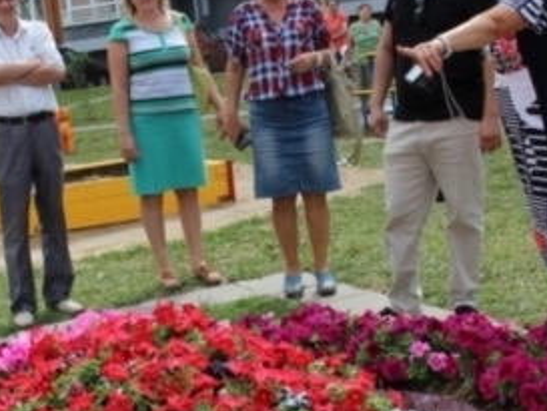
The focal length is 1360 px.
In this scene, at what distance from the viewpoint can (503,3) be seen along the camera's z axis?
15.2ft

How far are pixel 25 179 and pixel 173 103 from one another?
3.06 feet

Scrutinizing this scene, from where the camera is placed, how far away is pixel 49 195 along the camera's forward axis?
285 inches

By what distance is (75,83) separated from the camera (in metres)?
36.1

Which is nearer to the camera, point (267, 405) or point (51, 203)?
point (267, 405)

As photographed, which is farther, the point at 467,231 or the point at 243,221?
the point at 243,221

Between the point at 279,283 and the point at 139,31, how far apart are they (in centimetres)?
159

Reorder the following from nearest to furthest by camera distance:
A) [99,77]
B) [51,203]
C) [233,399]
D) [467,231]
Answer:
[233,399] → [467,231] → [51,203] → [99,77]

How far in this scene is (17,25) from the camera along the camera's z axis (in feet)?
23.8

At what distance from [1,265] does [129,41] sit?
3177 millimetres

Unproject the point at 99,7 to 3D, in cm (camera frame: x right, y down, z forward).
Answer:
(-592, -673, 4587)

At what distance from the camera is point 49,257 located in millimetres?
7310

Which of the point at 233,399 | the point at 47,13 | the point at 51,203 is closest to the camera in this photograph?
the point at 233,399

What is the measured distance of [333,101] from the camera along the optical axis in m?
7.05

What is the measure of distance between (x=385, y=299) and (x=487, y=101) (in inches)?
57.8

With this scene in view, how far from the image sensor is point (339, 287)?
7.29 m

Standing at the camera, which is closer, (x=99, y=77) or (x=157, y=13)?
(x=157, y=13)

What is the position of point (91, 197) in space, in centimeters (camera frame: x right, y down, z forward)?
(-155, -7, 1151)

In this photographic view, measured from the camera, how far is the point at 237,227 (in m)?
10.0

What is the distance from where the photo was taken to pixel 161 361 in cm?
366

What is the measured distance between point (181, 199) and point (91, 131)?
48.5 feet

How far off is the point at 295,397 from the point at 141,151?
160 inches

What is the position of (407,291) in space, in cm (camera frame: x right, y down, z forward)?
(60, 39, 609)
